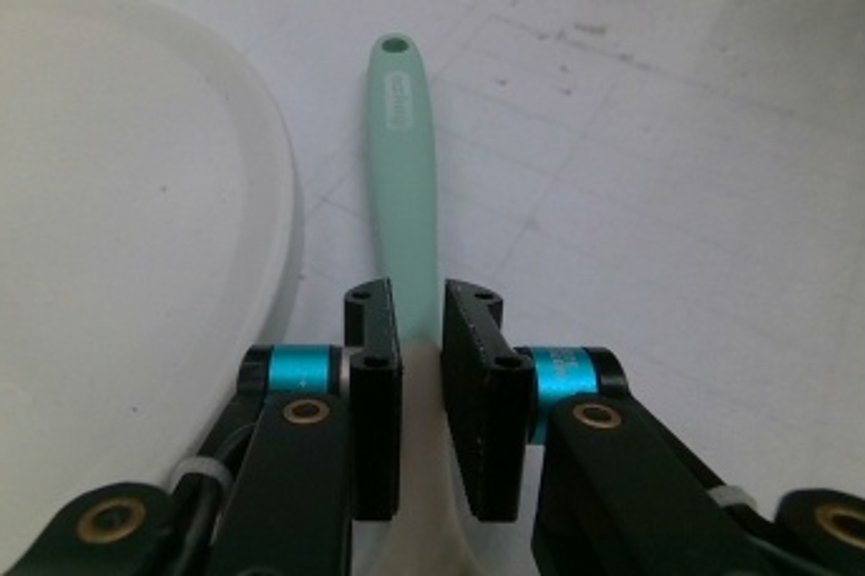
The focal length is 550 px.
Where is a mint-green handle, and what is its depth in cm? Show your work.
Location: (403, 162)
Endpoints: (369, 190), (436, 187)
Size in pixels = √((436 − 369)² + (190 − 187)²) = 67 px
Actual size ≈ 1.6 cm
Depth = focal length × actual size ÷ size in pixels = 550 × 1.6 ÷ 67 = 13.1 cm
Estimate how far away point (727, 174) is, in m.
0.148
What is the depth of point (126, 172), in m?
0.137
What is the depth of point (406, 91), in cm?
15.0
